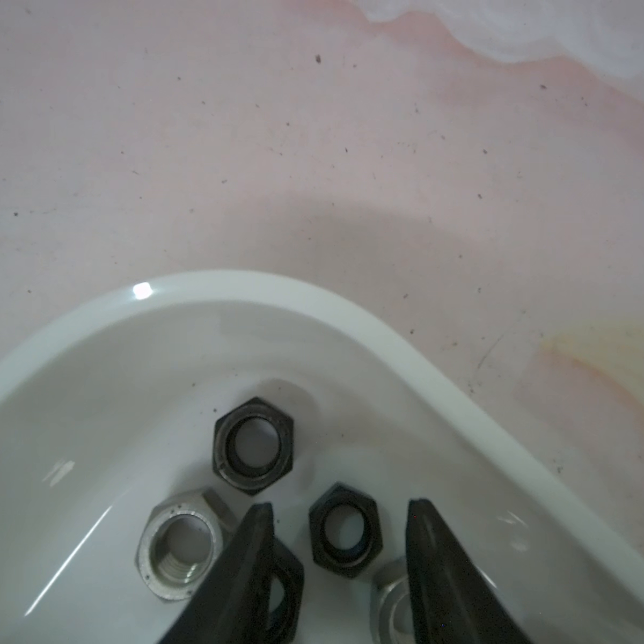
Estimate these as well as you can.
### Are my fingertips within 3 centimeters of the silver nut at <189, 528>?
No

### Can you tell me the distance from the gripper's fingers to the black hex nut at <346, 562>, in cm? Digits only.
2.0

